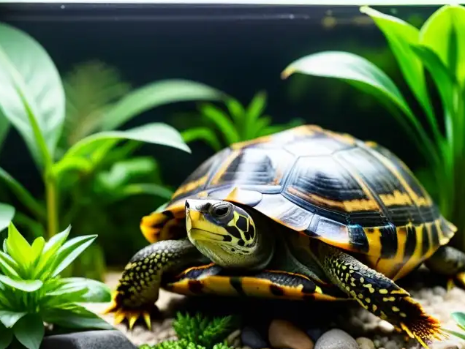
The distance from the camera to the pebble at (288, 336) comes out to 560 mm.
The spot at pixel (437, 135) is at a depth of 687 mm.
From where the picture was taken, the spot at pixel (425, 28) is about 611 mm away.
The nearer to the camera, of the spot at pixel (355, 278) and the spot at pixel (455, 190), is the spot at pixel (355, 278).
